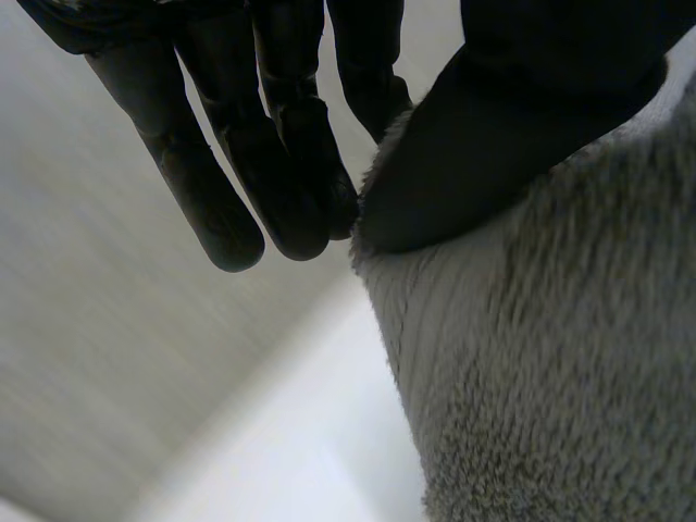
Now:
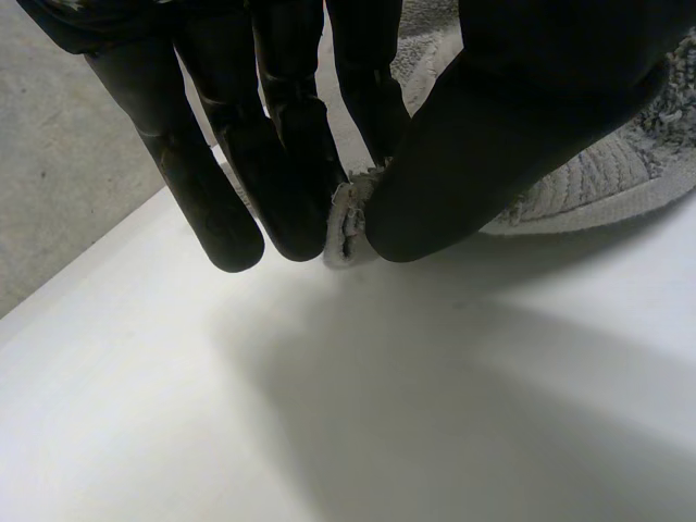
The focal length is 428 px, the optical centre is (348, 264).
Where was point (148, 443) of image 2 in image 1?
out of view
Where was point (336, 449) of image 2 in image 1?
out of view
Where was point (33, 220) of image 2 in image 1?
[249, 360]
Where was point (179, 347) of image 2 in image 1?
out of view
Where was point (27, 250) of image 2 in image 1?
[245, 387]
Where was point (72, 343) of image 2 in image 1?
out of view
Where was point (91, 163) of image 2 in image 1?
[290, 305]
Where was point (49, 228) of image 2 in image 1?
[260, 366]
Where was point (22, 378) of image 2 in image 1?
out of view
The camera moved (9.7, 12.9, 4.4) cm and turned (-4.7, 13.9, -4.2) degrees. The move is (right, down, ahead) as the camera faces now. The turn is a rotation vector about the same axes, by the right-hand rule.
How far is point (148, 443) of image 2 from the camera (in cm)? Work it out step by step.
Same point in image 1: out of view, so can't triangulate
Depth by eye ≈ 16.5 cm
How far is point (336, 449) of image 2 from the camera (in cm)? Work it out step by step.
Same point in image 1: out of view, so can't triangulate
Depth by eye ≈ 11.6 cm
